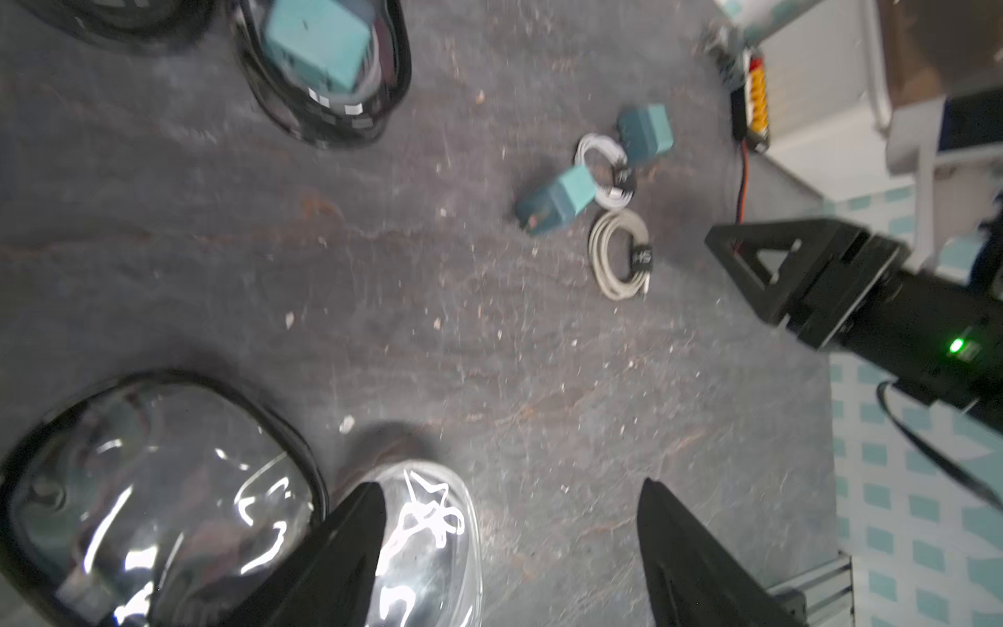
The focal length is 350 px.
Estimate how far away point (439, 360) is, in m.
0.22
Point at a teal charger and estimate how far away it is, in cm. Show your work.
Location: (551, 207)
Edge pixels: (522, 226), (594, 180)
Apparent size = sqrt((594 - 522)^2 + (226 - 180)^2) = 85 px
Real size: about 6.0 cm
Distance = focal length * real size / apparent size = 350 * 6.0 / 85 = 24.7 cm
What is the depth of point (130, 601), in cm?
13.6
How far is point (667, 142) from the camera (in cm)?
34.1
